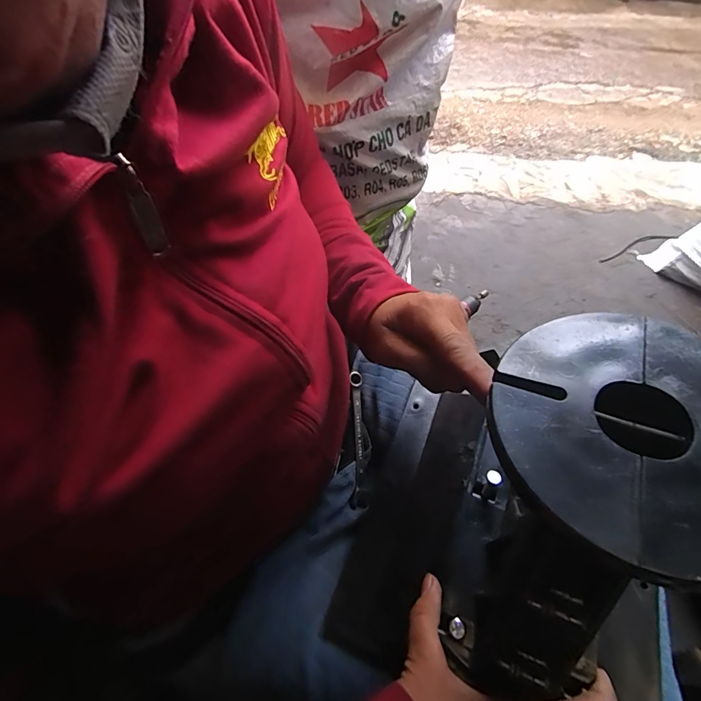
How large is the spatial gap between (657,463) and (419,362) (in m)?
0.135

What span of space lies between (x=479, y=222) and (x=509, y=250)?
0.503ft

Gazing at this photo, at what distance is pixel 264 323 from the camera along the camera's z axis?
213 millimetres

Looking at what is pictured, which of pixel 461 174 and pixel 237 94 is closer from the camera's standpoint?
pixel 237 94

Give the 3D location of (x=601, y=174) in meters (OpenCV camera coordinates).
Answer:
(1.035, -0.729, 1.627)

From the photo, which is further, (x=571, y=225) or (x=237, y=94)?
(x=571, y=225)

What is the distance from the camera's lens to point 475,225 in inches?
52.00

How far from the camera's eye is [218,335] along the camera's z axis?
0.657 ft

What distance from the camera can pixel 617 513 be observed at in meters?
0.145

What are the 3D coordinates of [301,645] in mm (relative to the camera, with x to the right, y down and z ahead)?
(-38, 227, 302)

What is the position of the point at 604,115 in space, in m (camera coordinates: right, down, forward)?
(1.432, -1.329, 2.226)

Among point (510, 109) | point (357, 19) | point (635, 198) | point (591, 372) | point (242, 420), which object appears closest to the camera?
point (591, 372)

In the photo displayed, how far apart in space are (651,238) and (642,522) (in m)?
1.527

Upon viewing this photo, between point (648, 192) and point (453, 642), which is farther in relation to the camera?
point (648, 192)

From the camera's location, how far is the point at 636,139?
6.591 ft

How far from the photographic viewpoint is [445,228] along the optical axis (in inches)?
51.13

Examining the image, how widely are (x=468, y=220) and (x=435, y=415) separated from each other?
3.644 feet

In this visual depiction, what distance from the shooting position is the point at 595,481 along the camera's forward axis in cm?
15.3

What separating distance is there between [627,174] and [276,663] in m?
2.059

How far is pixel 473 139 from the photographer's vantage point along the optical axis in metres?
1.940

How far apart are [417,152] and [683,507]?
537mm

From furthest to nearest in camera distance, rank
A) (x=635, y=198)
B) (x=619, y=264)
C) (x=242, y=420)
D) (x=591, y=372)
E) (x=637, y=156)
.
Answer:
(x=637, y=156), (x=635, y=198), (x=619, y=264), (x=242, y=420), (x=591, y=372)

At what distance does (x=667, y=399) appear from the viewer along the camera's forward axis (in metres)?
0.170
